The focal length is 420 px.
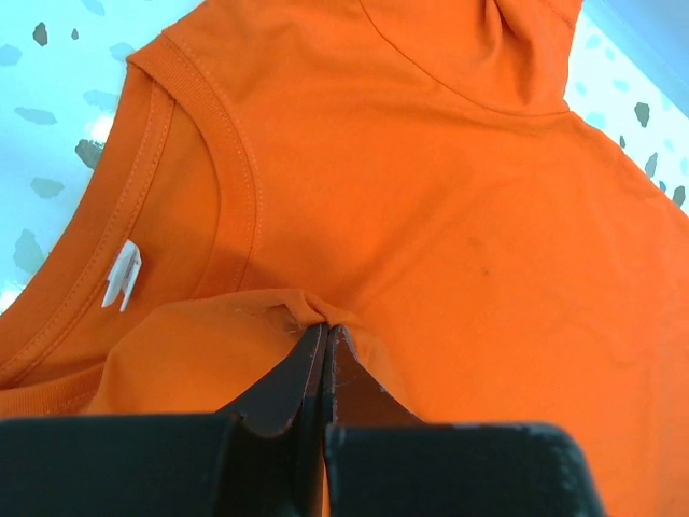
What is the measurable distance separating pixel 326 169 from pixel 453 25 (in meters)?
0.12

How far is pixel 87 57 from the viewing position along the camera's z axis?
0.20 meters

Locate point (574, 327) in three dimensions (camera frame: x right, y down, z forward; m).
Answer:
(0.169, 0.050, 0.317)

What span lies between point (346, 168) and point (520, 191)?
0.13 metres

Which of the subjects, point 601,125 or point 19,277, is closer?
point 19,277

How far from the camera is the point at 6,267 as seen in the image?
8.03 inches

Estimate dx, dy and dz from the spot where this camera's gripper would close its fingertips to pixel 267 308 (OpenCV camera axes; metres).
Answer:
(-0.030, -0.003, 0.041)

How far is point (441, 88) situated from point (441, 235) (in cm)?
9.0

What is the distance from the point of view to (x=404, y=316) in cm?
26.8

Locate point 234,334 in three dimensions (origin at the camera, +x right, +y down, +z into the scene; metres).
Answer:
(-0.056, 0.034, 0.198)

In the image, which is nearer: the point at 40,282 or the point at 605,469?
the point at 40,282

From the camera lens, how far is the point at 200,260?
8.94 inches

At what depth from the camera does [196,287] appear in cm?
22.7

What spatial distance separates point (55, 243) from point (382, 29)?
210mm

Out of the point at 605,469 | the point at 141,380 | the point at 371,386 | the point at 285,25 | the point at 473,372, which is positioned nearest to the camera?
the point at 371,386

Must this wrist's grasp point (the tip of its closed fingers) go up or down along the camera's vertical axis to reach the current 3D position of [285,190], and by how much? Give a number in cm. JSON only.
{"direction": "up", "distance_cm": 6.5}

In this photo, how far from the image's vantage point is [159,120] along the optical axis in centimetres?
21.3

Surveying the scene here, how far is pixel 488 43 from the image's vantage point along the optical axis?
25.8 cm

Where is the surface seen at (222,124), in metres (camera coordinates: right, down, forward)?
(-0.068, -0.073, 0.221)

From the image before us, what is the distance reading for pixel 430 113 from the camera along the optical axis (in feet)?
0.84

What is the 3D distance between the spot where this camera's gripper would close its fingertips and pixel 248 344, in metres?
0.07

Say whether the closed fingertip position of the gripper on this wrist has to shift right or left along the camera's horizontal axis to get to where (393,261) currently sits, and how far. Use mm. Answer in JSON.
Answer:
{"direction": "right", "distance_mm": 34}

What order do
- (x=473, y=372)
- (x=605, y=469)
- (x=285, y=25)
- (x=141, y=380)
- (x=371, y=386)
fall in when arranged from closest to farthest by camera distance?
(x=371, y=386)
(x=141, y=380)
(x=285, y=25)
(x=473, y=372)
(x=605, y=469)

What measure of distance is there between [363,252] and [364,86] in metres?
0.10

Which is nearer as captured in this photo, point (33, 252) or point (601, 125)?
point (33, 252)

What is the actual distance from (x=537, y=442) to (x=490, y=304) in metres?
0.27

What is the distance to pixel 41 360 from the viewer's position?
20.7 cm
